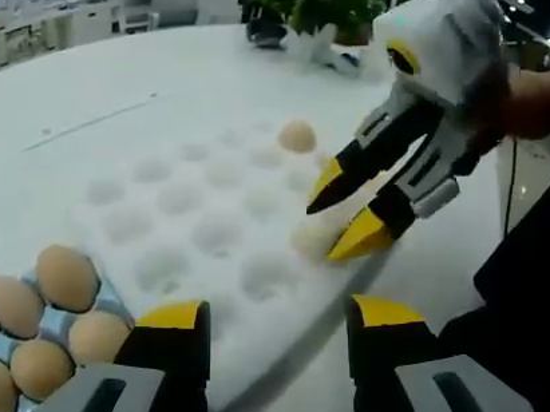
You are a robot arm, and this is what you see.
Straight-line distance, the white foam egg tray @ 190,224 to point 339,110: 396 mm.
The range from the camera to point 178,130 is 369 mm.
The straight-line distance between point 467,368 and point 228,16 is 2905 mm.
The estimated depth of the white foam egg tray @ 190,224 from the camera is 219 mm.
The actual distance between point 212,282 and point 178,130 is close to 258 mm.
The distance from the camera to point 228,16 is 2248 mm.
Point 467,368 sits 54 mm from the camera.
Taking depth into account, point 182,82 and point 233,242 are 423 mm apart.
